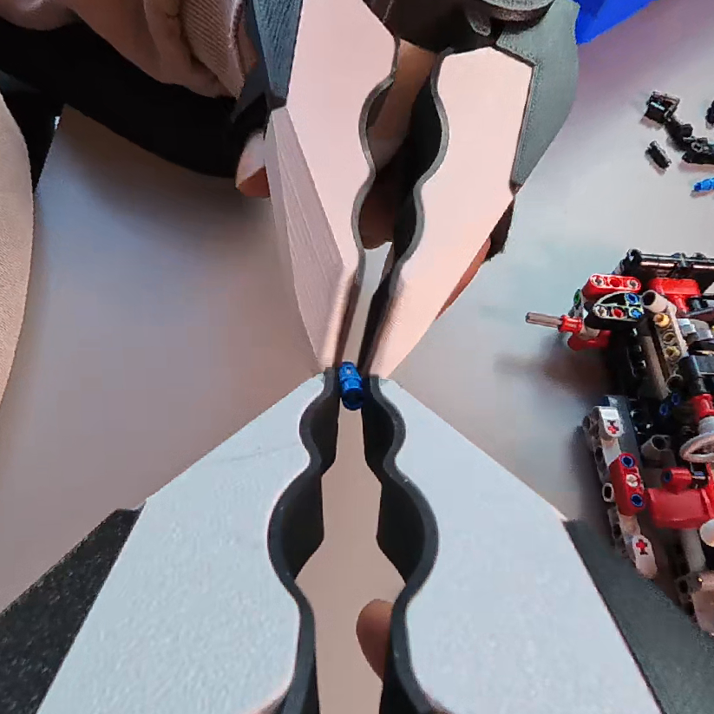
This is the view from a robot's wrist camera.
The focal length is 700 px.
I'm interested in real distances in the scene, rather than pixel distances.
* **straight-line distance the point at (694, 353) to the point at (35, 488):** 24 cm.
* **d_depth(the point at (570, 232), the point at (694, 353)):** 9 cm.
* **the point at (304, 9) distance from lens:** 18 cm.
* **measured depth of the point at (60, 113):** 35 cm.
